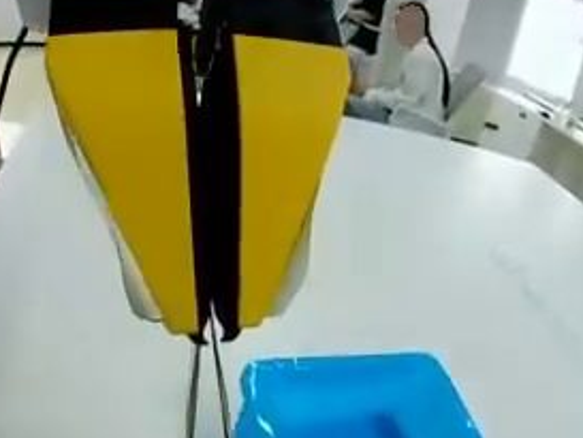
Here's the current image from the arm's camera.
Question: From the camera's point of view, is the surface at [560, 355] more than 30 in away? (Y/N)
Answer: N

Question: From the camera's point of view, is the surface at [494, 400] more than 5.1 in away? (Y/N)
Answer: Y

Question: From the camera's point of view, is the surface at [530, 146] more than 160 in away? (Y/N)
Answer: N

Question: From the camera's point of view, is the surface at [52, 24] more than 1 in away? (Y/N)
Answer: Y

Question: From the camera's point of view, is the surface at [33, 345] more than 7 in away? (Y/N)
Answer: Y

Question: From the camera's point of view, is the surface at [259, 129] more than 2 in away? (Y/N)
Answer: Y

